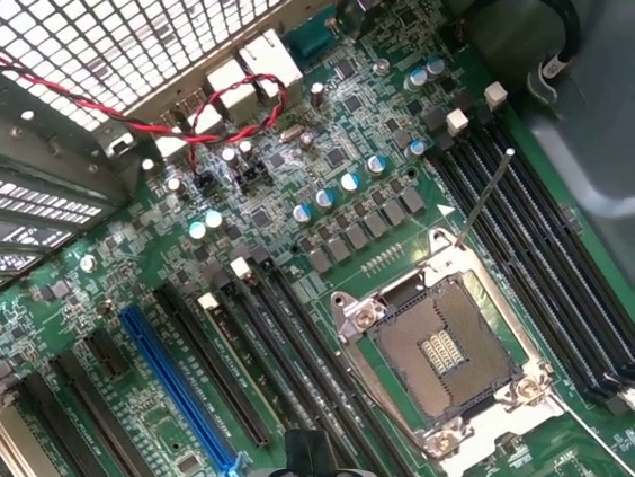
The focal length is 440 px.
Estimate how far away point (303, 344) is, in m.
0.216
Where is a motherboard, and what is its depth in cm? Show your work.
Position in the image: (286, 192)
Edge pixels: (34, 270), (616, 270)
Span in the image = 616 - 34 = 582 px
Physical span ≈ 28.5 cm
Depth = focal length * physical span / span in the image = 440 * 28.5 / 582 = 21.5 cm
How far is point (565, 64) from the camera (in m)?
0.174
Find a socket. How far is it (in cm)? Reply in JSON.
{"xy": [444, 355], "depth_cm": 21.4}
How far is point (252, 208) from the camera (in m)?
0.217
